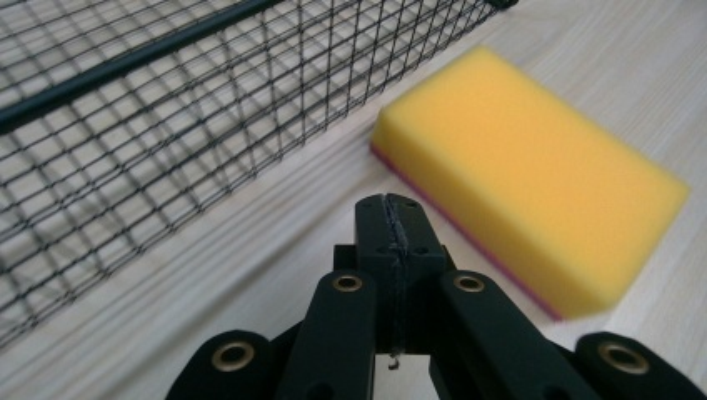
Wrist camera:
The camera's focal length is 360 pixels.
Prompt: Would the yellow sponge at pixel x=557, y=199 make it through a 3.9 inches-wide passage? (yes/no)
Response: yes

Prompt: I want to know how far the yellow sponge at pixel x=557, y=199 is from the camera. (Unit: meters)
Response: 0.134 meters from the camera.

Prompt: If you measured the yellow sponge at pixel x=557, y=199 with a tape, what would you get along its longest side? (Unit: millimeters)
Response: close to 108 millimeters

